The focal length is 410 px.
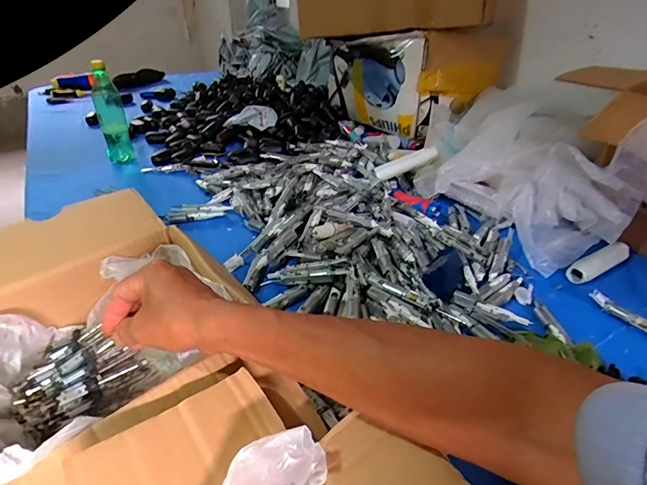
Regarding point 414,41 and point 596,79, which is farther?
point 414,41

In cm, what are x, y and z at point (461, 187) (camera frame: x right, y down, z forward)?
(27.0, -10.7, 79.5)

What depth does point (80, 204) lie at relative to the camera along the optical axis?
58.3cm

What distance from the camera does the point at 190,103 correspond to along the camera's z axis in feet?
4.585

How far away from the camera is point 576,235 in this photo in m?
0.730

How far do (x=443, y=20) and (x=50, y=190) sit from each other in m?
0.979

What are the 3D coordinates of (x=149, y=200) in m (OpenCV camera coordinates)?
(-0.377, -0.092, 0.881)

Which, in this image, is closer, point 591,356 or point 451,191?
point 591,356

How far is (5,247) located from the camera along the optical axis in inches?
20.42

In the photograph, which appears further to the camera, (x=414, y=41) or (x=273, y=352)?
(x=414, y=41)

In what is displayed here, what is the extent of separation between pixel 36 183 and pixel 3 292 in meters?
0.581

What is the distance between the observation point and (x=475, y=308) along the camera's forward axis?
0.559 metres

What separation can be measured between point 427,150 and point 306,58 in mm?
835

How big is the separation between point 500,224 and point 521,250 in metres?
0.104

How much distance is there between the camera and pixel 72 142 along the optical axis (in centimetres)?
113.9

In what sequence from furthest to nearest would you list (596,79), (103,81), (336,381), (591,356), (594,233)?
(103,81) → (594,233) → (596,79) → (591,356) → (336,381)

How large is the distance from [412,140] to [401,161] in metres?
0.151

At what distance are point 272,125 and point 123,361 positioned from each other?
2.736 ft

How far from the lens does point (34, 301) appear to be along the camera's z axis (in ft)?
1.595

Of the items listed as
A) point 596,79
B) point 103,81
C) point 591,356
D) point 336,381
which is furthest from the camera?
point 103,81

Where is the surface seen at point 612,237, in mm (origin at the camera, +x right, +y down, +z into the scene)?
(484, -8, 680)

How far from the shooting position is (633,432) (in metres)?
0.194

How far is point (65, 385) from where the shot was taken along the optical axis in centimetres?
37.2
